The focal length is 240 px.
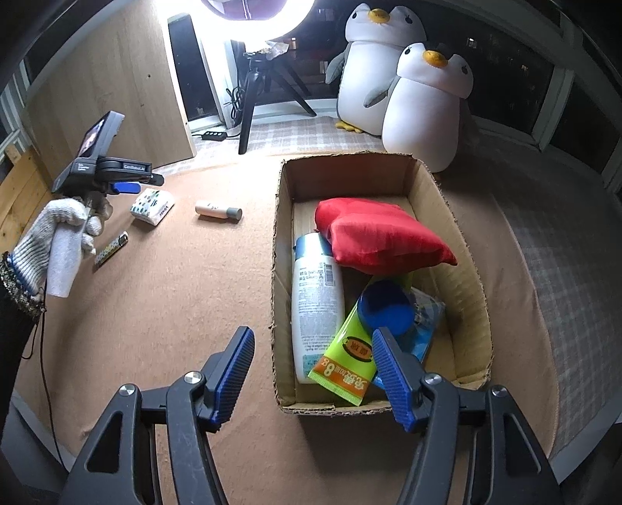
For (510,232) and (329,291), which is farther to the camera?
(510,232)

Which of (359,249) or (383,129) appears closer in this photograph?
(359,249)

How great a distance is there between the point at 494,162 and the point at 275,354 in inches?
20.91

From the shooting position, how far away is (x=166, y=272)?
0.896 feet

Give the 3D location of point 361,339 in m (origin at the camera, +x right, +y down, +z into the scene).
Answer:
(0.039, 0.056, 0.182)

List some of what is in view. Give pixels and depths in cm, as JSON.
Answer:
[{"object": "tripod", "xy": [250, 97], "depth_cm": 33.5}, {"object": "blue lid", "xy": [384, 306], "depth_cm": 18.8}, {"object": "patterned lighter", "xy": [110, 248], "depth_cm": 29.4}, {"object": "pink bottle", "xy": [218, 209], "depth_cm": 29.7}, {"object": "green tube", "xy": [350, 365], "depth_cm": 17.2}, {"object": "white bottle", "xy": [317, 299], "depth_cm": 20.6}]

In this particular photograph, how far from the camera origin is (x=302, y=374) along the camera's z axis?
17.8 cm

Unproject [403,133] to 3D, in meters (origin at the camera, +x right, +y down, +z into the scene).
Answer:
(0.124, -0.186, 0.274)

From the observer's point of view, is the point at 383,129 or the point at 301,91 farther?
the point at 301,91

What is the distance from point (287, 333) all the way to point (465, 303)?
162 millimetres

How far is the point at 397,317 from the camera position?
0.600ft

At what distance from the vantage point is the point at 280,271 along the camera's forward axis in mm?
205

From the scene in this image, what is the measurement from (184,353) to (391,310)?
0.213m

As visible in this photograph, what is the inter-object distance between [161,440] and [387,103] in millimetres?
531

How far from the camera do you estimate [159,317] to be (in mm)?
243

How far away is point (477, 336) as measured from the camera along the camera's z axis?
0.539 feet

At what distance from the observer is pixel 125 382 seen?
0.201 m

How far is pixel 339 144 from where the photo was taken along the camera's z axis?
1.264 ft
